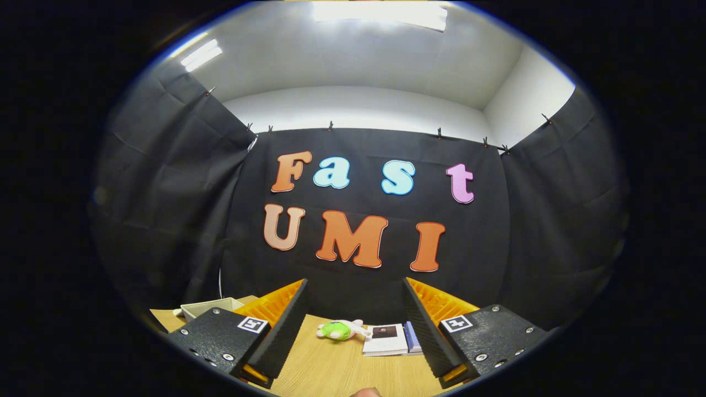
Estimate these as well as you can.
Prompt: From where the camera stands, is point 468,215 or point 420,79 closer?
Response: point 468,215

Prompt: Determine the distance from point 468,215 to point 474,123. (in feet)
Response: 5.8

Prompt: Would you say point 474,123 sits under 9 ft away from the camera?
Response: yes

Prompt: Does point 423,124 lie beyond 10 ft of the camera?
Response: no

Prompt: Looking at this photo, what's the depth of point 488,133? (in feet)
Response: 5.5

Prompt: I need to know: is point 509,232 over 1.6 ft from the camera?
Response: yes

